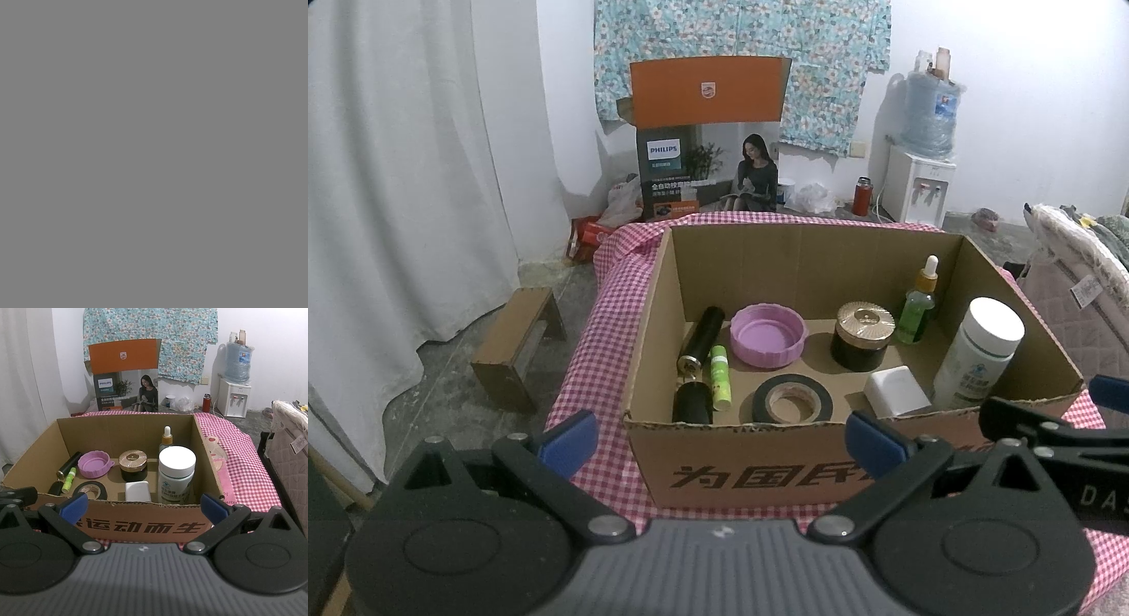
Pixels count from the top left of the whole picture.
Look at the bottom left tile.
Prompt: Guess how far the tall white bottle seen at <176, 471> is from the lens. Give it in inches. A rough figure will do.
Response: About 10 inches.

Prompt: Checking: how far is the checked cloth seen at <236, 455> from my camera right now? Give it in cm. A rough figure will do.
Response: About 40 centimetres.

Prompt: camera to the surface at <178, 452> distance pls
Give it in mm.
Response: About 265 millimetres.

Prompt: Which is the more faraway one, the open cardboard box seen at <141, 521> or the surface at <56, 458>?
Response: The surface at <56, 458>.

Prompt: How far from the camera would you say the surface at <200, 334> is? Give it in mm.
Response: About 1349 millimetres.

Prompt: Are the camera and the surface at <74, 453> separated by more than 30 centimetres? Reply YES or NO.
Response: YES.

